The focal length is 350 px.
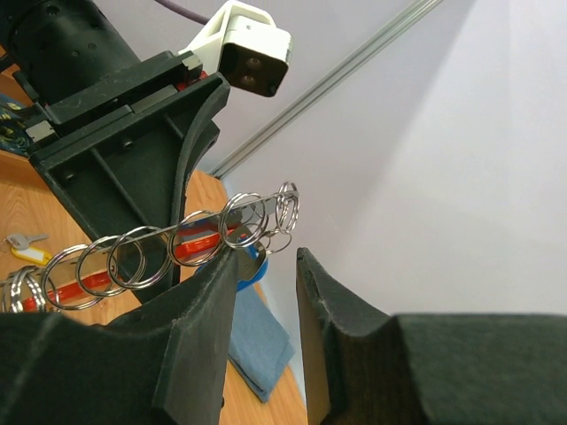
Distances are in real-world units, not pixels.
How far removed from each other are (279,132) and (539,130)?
62.0cm

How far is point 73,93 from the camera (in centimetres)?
17.4

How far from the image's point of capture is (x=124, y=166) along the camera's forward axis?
0.552 ft

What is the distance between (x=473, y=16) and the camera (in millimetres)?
784

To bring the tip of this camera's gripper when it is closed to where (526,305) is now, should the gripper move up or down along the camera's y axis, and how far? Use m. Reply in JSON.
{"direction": "down", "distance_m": 0.147}

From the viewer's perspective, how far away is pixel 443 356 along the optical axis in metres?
0.03

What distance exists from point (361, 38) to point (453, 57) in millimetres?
231

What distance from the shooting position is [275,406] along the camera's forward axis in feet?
2.16

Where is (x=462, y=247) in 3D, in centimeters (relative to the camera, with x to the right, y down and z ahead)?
(35.8, 7.4, 67.8)

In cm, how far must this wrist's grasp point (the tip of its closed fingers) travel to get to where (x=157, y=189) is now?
6.7

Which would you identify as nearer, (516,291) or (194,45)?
(194,45)

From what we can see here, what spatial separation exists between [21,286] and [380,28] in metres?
0.98

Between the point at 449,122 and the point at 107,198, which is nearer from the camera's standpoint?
the point at 107,198

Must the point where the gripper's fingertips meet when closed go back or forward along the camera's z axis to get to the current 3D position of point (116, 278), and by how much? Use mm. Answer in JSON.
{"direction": "back", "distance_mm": 30}

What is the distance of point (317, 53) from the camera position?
87.2cm

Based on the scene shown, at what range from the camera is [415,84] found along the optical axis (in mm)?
818

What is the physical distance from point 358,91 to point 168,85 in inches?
31.57

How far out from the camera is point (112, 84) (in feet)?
0.54

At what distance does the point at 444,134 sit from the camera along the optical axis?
75.2 centimetres

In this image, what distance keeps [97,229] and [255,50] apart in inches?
5.14

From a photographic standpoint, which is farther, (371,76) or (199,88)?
(371,76)

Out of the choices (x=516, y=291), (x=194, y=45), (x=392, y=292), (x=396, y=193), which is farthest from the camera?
(x=396, y=193)

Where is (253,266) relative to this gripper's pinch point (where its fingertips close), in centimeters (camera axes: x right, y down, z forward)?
(-0.5, 0.5, 0.2)

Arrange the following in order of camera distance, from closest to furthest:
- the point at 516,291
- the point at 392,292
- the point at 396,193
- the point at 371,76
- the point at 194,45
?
the point at 194,45, the point at 516,291, the point at 392,292, the point at 396,193, the point at 371,76

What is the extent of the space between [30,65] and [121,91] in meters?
0.06

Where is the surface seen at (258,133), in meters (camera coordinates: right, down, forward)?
(-0.067, -0.228, 1.021)

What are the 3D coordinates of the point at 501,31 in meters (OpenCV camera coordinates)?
(0.481, -0.389, 0.741)
